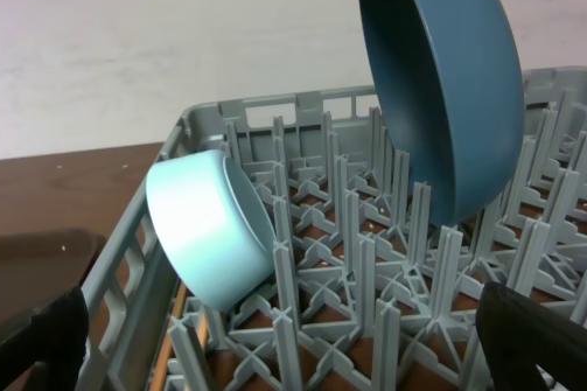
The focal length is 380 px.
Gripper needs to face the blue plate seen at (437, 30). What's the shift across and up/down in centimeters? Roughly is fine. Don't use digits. seven centimetres to the right, then six centimetres up
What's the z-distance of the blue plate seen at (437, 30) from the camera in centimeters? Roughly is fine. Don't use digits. seventeen centimetres
